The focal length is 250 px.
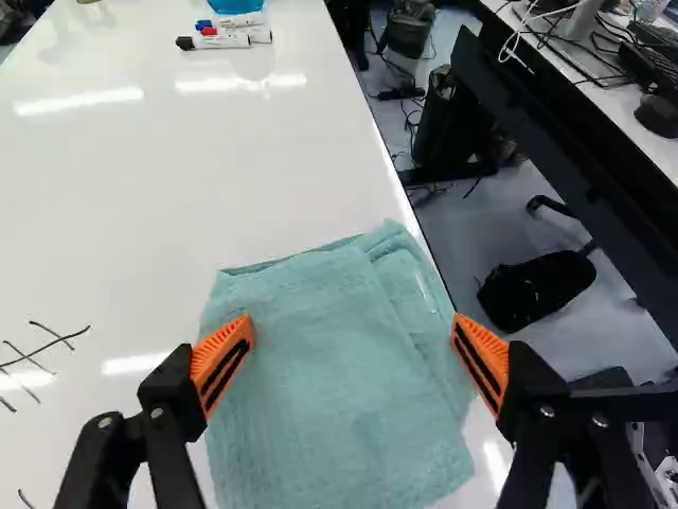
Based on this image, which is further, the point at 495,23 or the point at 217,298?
the point at 495,23

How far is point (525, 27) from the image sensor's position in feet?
1.69

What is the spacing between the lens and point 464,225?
49.27 inches

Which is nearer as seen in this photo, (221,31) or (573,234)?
(221,31)

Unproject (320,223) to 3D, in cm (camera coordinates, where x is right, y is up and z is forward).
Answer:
(-3.0, 4.4, 26.8)

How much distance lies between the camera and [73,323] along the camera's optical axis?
207 millimetres

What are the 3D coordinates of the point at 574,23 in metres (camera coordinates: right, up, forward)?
(0.434, 0.464, 0.457)

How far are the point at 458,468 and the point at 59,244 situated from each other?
0.39 m

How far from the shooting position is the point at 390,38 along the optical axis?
1532mm

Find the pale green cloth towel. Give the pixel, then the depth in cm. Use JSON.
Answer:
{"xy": [329, 393], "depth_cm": 16.1}

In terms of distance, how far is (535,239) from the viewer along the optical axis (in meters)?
1.24

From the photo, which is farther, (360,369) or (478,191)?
(478,191)

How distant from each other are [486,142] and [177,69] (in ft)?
4.59

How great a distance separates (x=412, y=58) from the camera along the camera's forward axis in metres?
1.58

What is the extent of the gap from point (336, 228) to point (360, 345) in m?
0.13

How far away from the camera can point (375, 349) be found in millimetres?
171

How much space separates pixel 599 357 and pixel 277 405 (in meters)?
1.38

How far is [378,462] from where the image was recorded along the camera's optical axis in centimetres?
14.6
